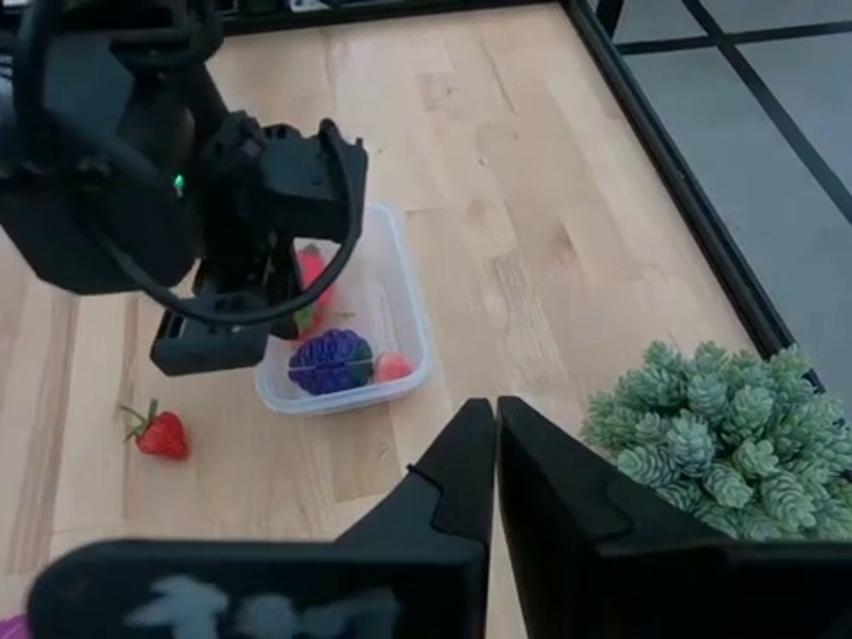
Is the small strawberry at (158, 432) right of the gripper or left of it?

left

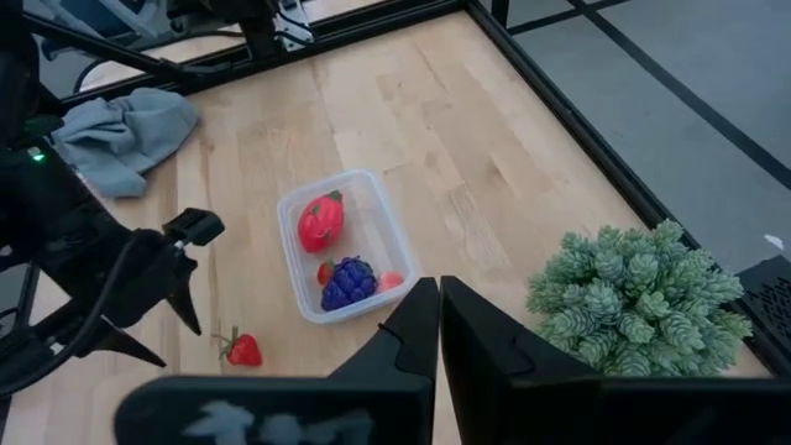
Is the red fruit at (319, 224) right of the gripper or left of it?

left

